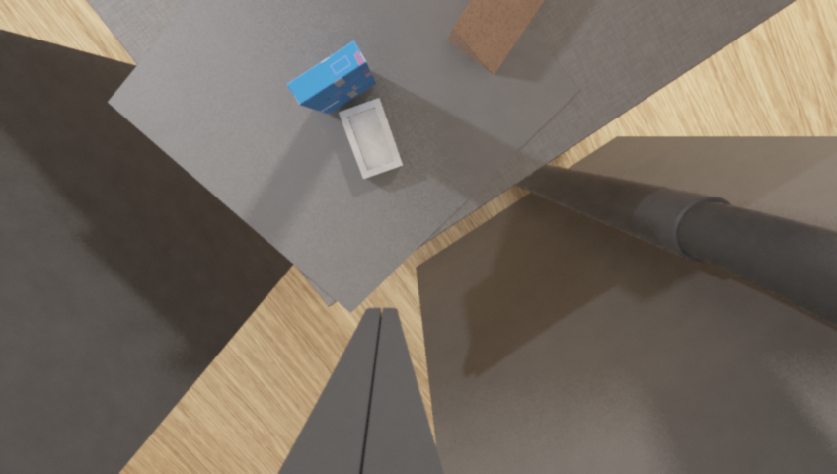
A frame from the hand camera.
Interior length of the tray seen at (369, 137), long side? 2.6 inches.
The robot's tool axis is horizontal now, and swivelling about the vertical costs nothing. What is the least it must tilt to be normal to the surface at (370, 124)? 90 deg.
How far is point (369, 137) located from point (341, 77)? 5.9 inches.
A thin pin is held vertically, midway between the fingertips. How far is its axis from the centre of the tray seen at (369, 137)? 2.4 inches.
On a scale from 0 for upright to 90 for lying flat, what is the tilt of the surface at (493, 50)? 53 deg.
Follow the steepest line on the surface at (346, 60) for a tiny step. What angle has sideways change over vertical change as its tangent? 90 deg.
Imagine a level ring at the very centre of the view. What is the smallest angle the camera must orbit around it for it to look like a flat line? 76 deg.
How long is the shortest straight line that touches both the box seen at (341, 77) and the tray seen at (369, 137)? 0.3 inches.
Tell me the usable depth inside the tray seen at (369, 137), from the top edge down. 0.4 inches.
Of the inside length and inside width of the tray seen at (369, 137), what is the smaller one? 1.4 inches.
